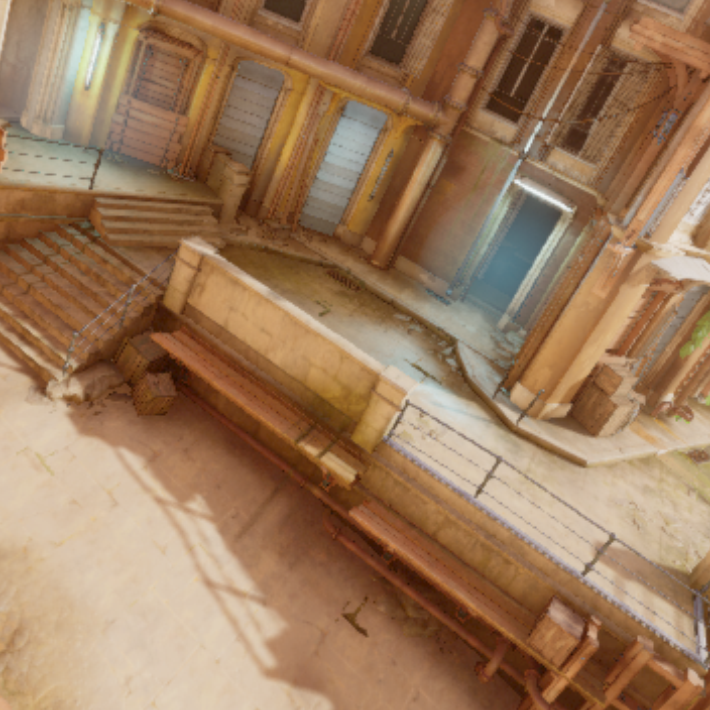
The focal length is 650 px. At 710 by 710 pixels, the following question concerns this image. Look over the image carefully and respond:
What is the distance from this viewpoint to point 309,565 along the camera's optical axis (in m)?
12.2

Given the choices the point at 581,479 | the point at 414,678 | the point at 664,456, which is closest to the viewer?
the point at 414,678

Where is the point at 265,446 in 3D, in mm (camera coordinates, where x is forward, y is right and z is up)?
(13026, -1764, -1705)

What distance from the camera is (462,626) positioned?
12.0 m

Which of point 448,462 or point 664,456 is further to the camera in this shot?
point 664,456

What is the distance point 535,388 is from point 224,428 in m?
6.79

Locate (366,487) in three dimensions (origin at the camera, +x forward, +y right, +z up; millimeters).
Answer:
(12340, 197, -2328)

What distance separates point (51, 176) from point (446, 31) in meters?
10.4

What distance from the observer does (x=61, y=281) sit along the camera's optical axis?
42.7 ft

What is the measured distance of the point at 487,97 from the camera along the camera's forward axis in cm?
1649

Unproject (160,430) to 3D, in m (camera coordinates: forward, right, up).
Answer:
(12.57, -3.70, -1.35)

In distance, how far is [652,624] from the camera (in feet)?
36.1

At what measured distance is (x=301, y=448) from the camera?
11.8m

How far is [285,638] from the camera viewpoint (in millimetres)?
11253

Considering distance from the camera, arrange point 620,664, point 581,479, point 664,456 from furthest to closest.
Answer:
point 664,456 → point 581,479 → point 620,664

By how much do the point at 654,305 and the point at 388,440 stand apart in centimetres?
771

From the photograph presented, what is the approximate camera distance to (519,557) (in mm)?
11477

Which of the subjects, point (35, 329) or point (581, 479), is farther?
point (581, 479)

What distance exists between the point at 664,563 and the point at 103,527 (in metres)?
9.90

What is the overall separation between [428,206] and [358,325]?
4700 millimetres

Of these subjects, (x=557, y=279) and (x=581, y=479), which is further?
(x=557, y=279)

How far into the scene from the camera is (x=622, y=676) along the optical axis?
10930 mm

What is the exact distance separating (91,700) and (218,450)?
4551 millimetres
